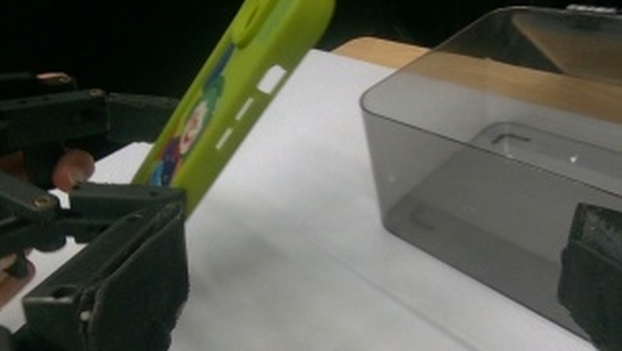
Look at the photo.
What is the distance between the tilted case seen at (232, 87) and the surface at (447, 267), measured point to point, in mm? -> Best guess: 183 millimetres.
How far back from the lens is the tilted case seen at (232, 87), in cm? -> That's 17.1 centimetres.
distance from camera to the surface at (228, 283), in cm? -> Somewhere near 31.0 centimetres.
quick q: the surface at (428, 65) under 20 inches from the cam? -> yes
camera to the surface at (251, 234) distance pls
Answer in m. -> It's roughly 0.346 metres from the lens.
